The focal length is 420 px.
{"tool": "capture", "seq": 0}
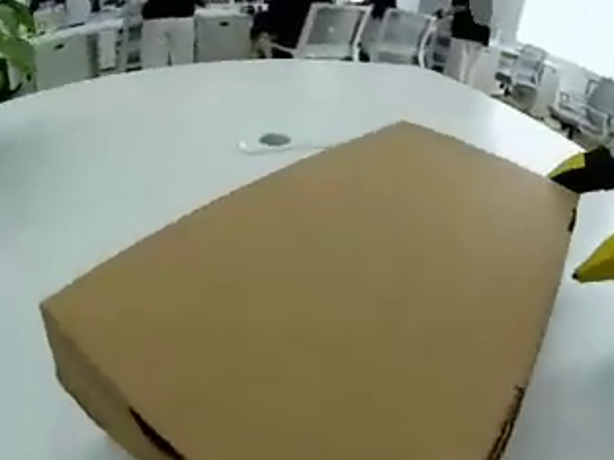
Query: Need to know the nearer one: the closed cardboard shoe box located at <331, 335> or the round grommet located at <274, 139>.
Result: the closed cardboard shoe box
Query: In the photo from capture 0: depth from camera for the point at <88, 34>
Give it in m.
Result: 2.398 m
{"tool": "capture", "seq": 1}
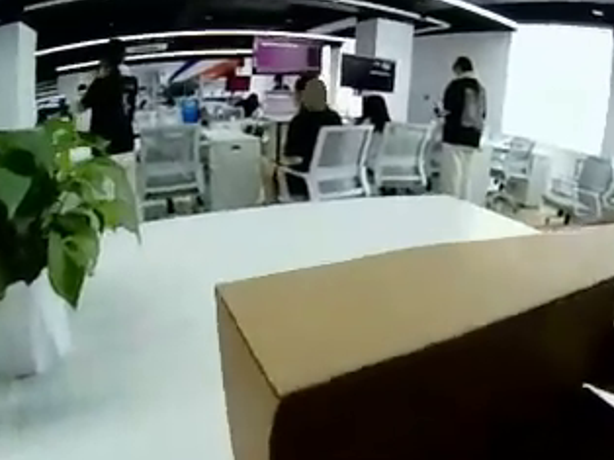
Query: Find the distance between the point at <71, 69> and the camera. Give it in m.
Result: 5.509 m
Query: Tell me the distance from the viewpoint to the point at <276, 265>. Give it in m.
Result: 0.725 m
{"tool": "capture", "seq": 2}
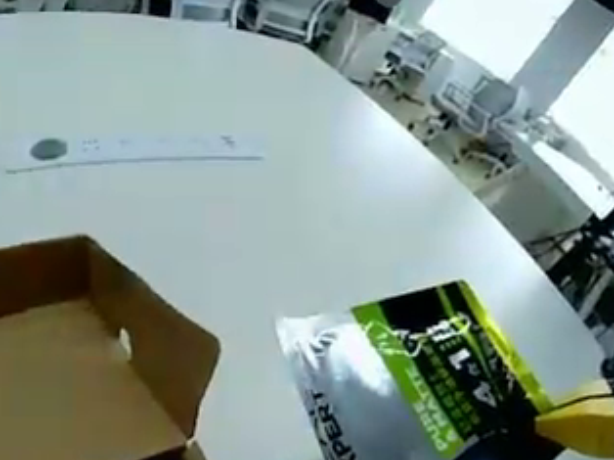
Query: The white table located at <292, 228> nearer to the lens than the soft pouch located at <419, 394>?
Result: nope
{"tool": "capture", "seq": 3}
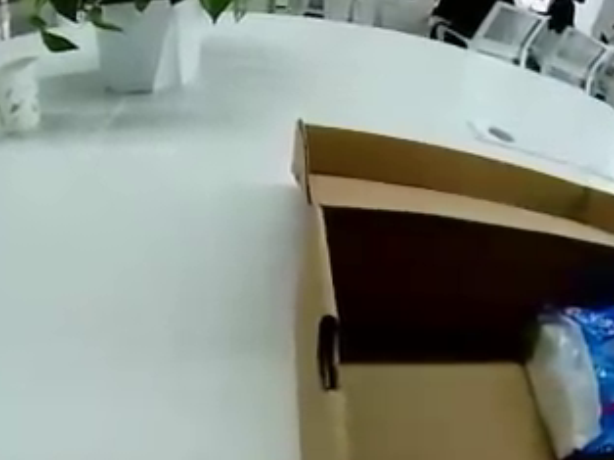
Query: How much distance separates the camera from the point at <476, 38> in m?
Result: 2.255 m
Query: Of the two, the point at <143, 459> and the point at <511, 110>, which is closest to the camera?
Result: the point at <143, 459>
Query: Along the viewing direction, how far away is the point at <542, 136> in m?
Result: 0.572 m
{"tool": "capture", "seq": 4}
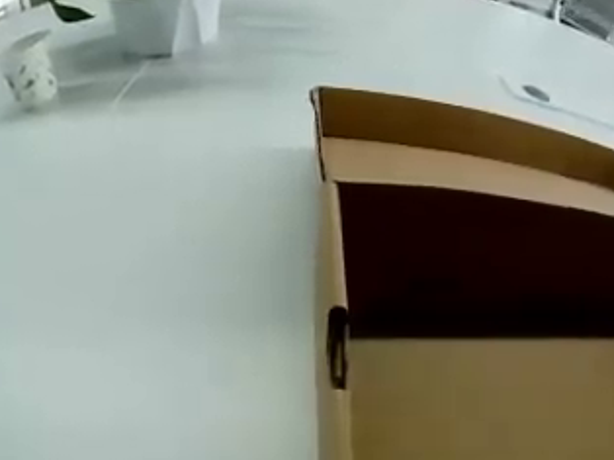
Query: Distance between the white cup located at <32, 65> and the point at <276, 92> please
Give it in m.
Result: 0.292 m
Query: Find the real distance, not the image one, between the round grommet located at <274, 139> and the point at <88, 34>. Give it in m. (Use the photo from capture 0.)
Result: 2.756 m
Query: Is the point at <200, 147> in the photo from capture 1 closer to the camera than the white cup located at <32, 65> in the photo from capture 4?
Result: nope
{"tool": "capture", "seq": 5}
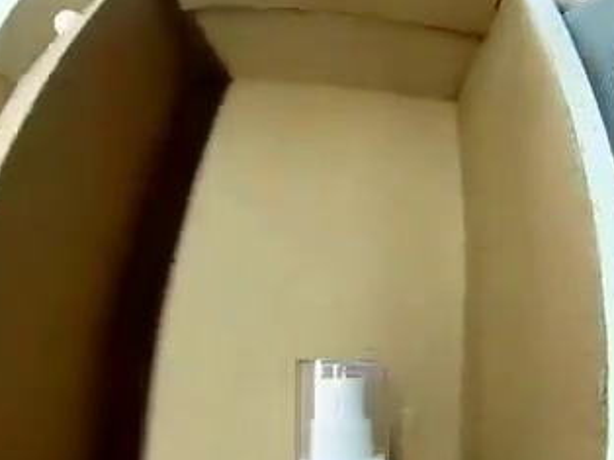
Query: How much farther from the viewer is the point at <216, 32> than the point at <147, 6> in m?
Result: 0.038 m
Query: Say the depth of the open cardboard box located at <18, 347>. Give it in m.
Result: 0.096 m
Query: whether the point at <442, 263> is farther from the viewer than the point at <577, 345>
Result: yep
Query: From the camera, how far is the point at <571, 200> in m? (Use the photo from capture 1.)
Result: 3.702 m
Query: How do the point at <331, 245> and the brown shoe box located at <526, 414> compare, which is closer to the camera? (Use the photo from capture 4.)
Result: the point at <331, 245>
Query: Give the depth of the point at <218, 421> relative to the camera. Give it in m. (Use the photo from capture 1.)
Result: 0.360 m
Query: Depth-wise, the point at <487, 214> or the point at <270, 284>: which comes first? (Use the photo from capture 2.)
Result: the point at <270, 284>
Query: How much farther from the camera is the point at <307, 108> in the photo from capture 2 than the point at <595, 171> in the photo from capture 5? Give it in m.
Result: 0.598 m
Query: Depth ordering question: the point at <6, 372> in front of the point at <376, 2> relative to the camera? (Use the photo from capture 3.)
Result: yep
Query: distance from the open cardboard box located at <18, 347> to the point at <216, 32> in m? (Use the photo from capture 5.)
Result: 0.164 m
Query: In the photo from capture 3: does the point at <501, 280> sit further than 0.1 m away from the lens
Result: yep
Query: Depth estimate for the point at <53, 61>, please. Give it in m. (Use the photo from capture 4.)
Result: 0.518 m
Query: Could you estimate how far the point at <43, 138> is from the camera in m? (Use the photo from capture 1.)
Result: 0.333 m
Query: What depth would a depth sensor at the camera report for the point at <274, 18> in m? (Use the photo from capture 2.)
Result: 2.947 m
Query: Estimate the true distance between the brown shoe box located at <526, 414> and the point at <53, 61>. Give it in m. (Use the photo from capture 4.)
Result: 0.717 m
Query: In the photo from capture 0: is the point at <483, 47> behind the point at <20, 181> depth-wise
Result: yep
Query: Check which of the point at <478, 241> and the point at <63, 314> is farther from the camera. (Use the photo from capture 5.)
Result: the point at <478, 241>
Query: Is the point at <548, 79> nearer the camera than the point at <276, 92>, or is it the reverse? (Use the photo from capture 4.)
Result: the point at <276, 92>
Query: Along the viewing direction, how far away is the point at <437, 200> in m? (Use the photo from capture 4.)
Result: 0.175 m
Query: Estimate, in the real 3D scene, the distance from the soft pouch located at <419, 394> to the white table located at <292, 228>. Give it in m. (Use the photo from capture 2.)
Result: 0.267 m
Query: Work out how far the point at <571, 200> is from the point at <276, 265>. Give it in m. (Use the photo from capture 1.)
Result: 4.105 m
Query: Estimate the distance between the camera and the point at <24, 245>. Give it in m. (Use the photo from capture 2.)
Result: 0.203 m
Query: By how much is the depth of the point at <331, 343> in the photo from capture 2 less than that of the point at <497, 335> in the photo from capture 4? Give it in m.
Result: 0.067 m
